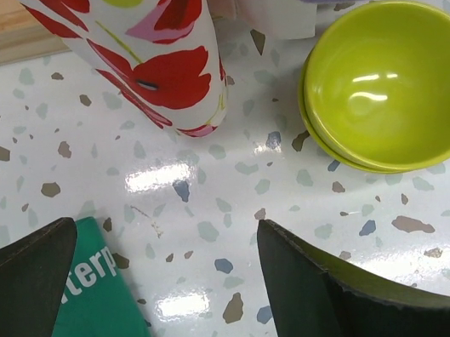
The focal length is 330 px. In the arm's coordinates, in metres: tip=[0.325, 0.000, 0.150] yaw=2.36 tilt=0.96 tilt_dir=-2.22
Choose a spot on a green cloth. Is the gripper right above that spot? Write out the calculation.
Green cloth: pixel (99, 335)
Going straight down, the gripper lands at: (200, 215)
Gap right in the image ≈ -0.068 m
Gap up in the image ≈ -0.085 m
Image right, in the arm's axes = (cos(yaw), sin(yaw)) = (cos(2.36), sin(2.36)) = (-0.710, 0.704)
Image up, in the arm's axes = (-sin(yaw), cos(yaw)) = (-0.704, -0.710)
Move = gap right × image right + gap up × image up = -0.068 × (-0.710, 0.704) + (-0.085) × (-0.704, -0.710) = (0.108, 0.012) m
Goal = tip + move = (0.325, 0.000) + (0.108, 0.012) = (0.433, 0.012) m
Length of the move = √(0.108² + 0.012²) = 0.109 m
Lined up (within 0.02 m)? 0.109 ≥ 0.02, so no
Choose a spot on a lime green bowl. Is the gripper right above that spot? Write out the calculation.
Lime green bowl: pixel (378, 82)
Going straight down, the gripper lands at: (200, 215)
Gap right in the image ≈ 0.136 m
Gap up in the image ≈ 0.101 m
Image right, in the arm's axes = (cos(yaw), sin(yaw)) = (cos(2.36), sin(2.36)) = (-0.710, 0.704)
Image up, in the arm's axes = (-sin(yaw), cos(yaw)) = (-0.704, -0.710)
Move = gap right × image right + gap up × image up = 0.136 × (-0.710, 0.704) + 0.101 × (-0.704, -0.710) = (-0.168, 0.024) m
Goal = tip + move = (0.325, 0.000) + (-0.168, 0.024) = (0.157, 0.024) m
Length of the move = √((-0.168)² + 0.024²) = 0.170 m
Lined up (within 0.02 m)? 0.170 ≥ 0.02, so no
